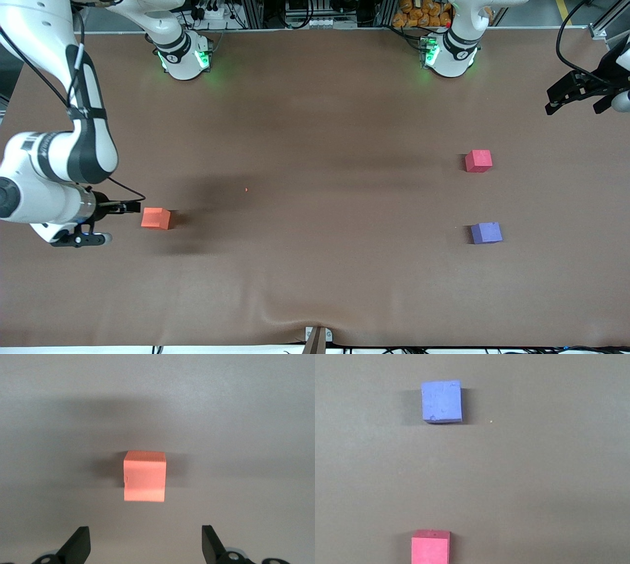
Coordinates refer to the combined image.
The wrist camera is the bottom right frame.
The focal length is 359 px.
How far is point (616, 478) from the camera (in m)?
0.626
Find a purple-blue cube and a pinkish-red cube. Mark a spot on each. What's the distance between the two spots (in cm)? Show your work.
Purple-blue cube: pixel (442, 401), depth ≈ 56.3 cm
Pinkish-red cube: pixel (429, 551), depth ≈ 59.3 cm
Difference across the image ≈ 24.0 cm
Depth difference = 59.3 - 56.3 = 3.0 cm
Total distance = √(difference across the image² + depth difference²) = √(24.0² + 3.0²) = 24.2 cm
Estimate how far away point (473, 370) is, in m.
0.610
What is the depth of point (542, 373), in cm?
60.7
